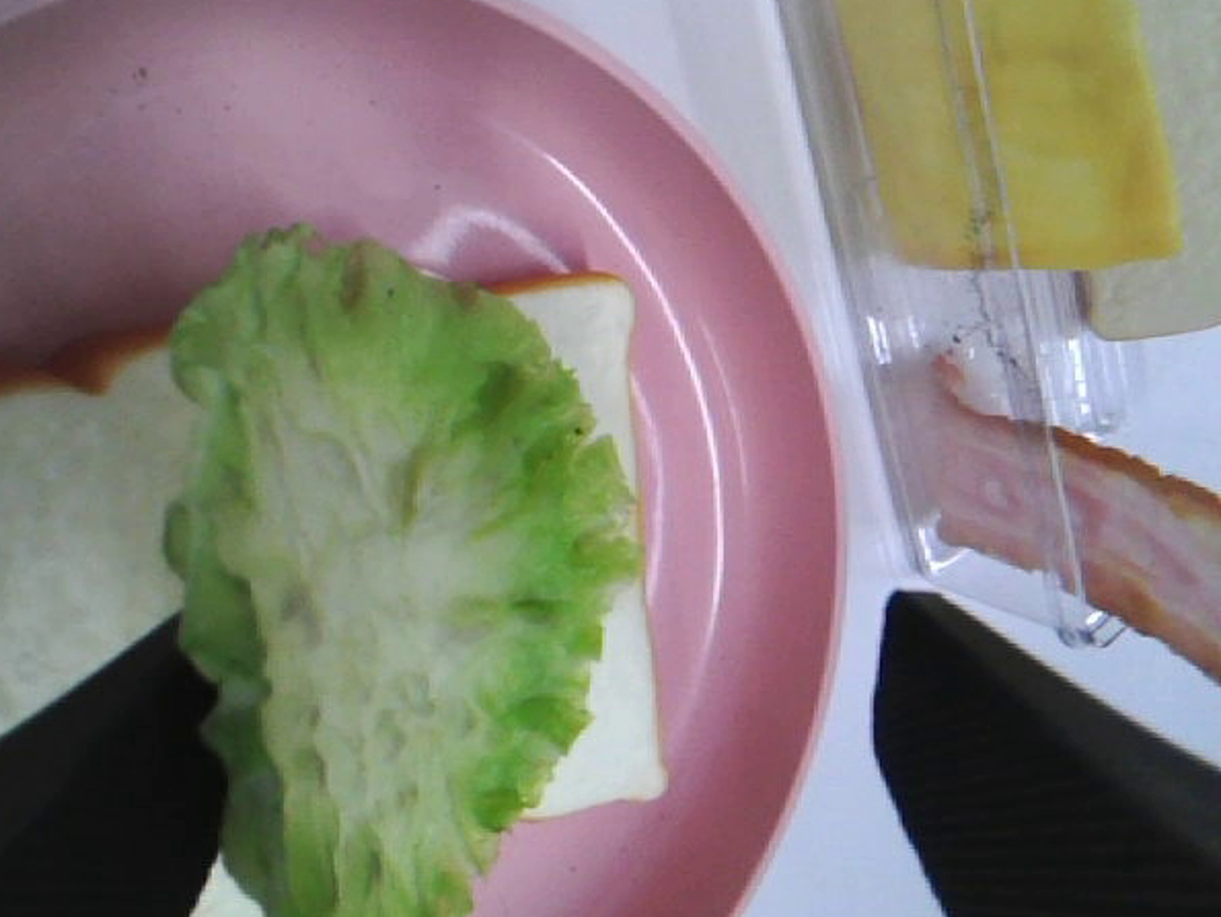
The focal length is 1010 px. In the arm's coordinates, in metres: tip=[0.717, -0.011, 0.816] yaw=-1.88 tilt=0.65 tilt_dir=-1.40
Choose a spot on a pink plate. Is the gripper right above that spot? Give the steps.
Pink plate: at (136, 112)
Where the gripper would land: (356, 564)
Offset right in the image ≈ -0.029 m
Offset up in the image ≈ 0.072 m
Image right, in the arm's axes = (cos(yaw), sin(yaw)) = (cos(-1.88), sin(-1.88)) = (-0.304, -0.953)
Image up, in the arm's axes = (-sin(yaw), cos(yaw)) = (0.953, -0.304)
Move = offset right * image right + offset up * image up = -0.029 * (-0.304, -0.953) + 0.072 * (0.953, -0.304) = (0.077, 0.006) m
Target = tip + move = (0.717, -0.011) + (0.077, 0.006) = (0.794, -0.005) m
Distance to move = sqrt(0.077^2 + 0.006^2) = 0.077 m
Lined up (within 0.02 m)? 0.077 >= 0.02, so no
